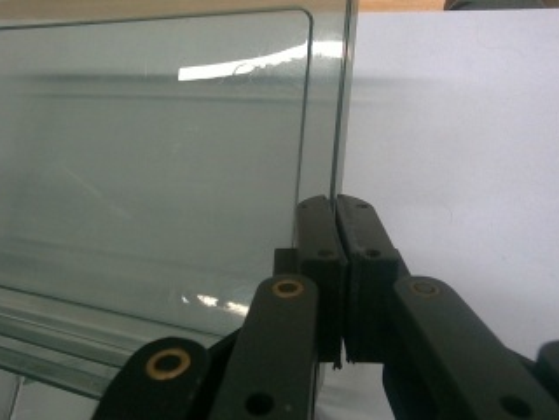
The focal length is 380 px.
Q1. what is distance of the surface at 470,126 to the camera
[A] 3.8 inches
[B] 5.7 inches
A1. B

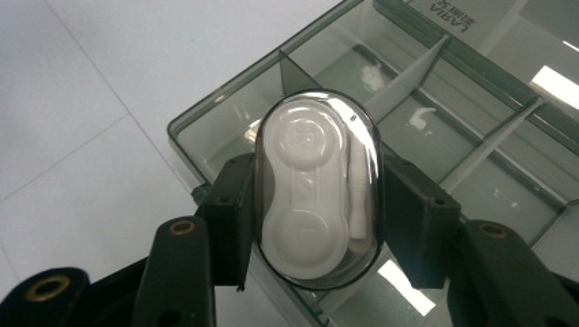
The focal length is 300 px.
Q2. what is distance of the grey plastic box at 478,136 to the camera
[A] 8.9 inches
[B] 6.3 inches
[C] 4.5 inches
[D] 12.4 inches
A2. B

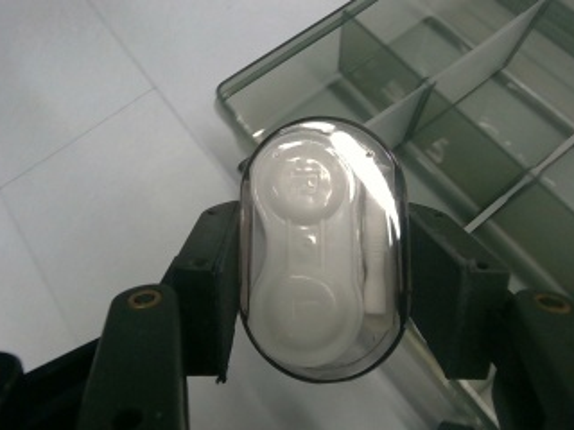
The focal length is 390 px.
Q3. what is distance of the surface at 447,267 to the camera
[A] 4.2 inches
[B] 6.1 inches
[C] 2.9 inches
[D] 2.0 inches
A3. C

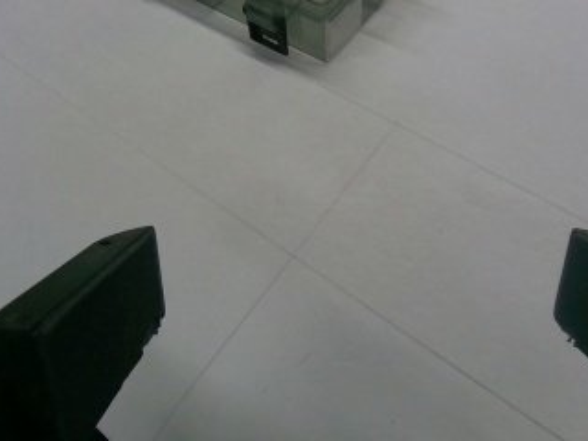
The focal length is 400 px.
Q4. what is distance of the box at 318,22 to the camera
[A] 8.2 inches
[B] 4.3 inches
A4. A

